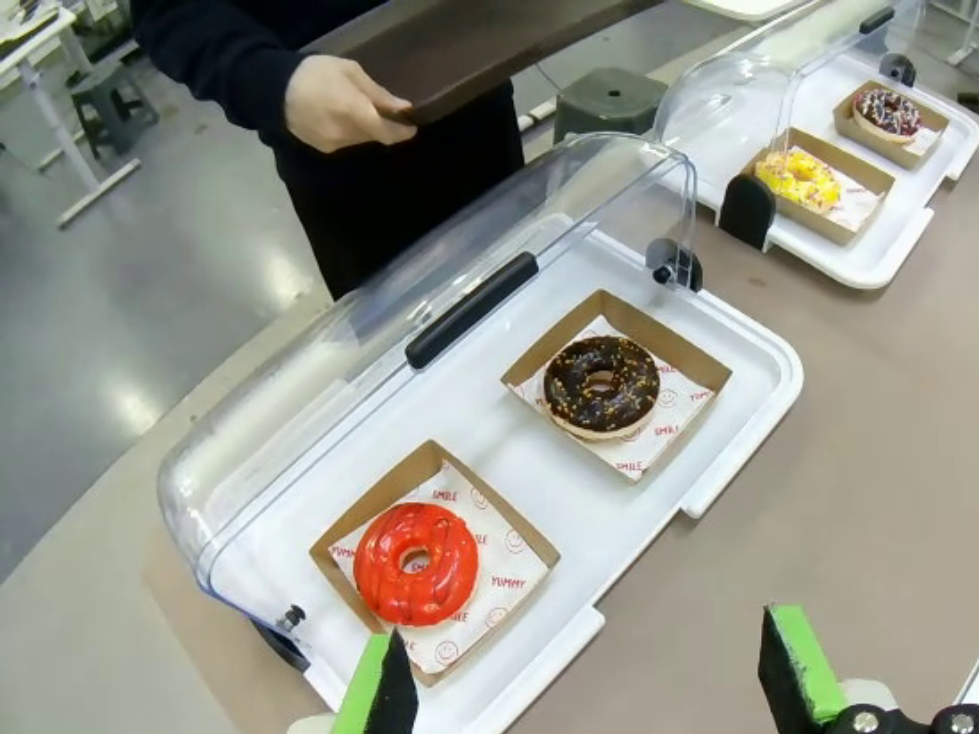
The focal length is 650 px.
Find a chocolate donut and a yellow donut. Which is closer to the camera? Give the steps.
Chocolate donut: pixel (600, 383), depth ≈ 51.2 cm
Yellow donut: pixel (794, 177), depth ≈ 63.1 cm
Comparison: 51.2 < 63.1
Closer to the camera: chocolate donut
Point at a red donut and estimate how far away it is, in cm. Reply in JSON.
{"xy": [414, 530], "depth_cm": 44.8}
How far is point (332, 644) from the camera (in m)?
0.426
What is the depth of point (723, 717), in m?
0.414
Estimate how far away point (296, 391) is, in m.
0.336
